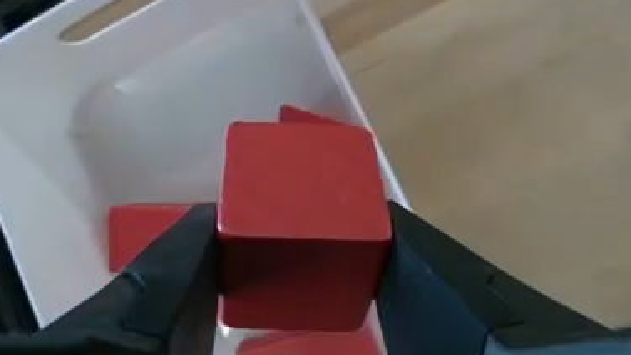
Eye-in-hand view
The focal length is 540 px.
Work out how far the spot at 564,329 is from the white tray @ 25,193.
1) 10 cm 2) 20 cm
2)
Work out how far the spot at 293,97 is from the red block @ 303,228.
1) 10 cm 2) 18 cm 3) 5 cm
2)
Work out how far the spot at 179,17 is from the spot at 549,216.
1) 10 cm 2) 19 cm
2)
Work out how far the spot at 342,191 is from the spot at 529,318.
1) 2 cm 2) 4 cm
2)
Find out if the white tray @ 25,193 is farther than 9.6 cm from the camera
1) Yes 2) No
1)
